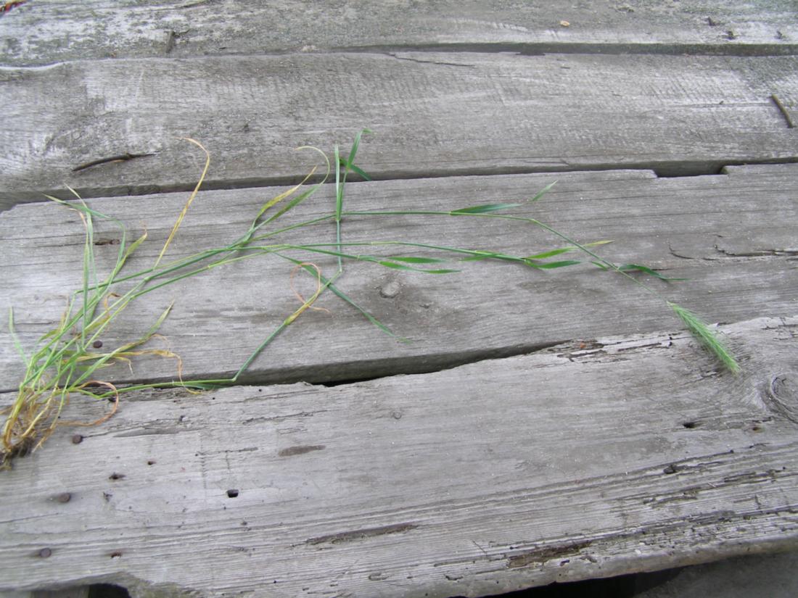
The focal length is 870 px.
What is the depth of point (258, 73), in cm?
69.4
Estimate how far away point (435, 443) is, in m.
0.53
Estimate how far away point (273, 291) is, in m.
0.58
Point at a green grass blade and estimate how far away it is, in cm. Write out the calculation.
Position in the image: (347, 300)
Endpoints: (276, 254), (409, 341)
Apparent size = √((409 - 276)² + (341 - 254)²) = 159 px
Real size ≈ 10.5 cm
Distance = focal length · real size / apparent size = 870 · 10.5 / 159 = 57.5 cm
